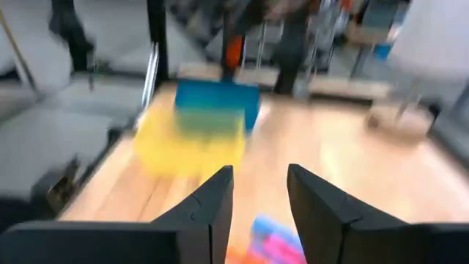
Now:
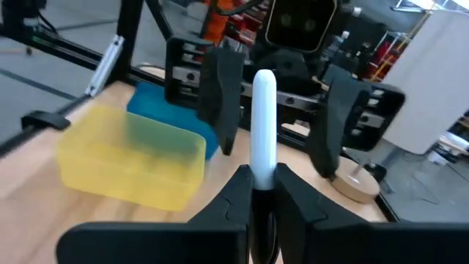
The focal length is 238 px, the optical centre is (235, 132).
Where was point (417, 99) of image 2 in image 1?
[445, 20]
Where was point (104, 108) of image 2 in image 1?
[158, 112]
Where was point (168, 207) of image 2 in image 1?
hidden
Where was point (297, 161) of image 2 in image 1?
[336, 118]
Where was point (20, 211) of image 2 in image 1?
[124, 194]
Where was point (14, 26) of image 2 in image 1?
[81, 70]
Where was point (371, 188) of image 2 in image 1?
[419, 128]
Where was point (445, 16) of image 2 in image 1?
out of view
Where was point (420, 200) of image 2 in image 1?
out of view
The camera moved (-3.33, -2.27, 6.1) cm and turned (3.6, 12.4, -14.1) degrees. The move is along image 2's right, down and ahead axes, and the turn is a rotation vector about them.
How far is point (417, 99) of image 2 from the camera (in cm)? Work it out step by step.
Same point in image 1: (445, 20)
Lens distortion: small
Corrected for the turn = (445, 20) rotated by (-3.6, -12.4, 14.1) degrees = (379, 92)
Disparity in x = 379 - 417 = -38 px
Pixels from centre = 379 - 235 = 144 px
Depth = (focal length · move right - pixels from centre · move ahead) / disparity = (238 · (-3.33) - 144 · 6.1) / (-38) = (-792.54 - 878.4) / (-38) = -1670.94 / (-38) = 44.0 cm
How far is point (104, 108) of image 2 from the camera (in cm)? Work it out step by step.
Same point in image 1: (158, 112)
Lens distortion: small
Corrected for the turn = (158, 112) rotated by (-3.6, -12.4, 14.1) degrees = (103, 99)
Disparity in y = 99 - 108 = -9 px, too small to triangulate
Estimated depth ≈ 37.1 cm
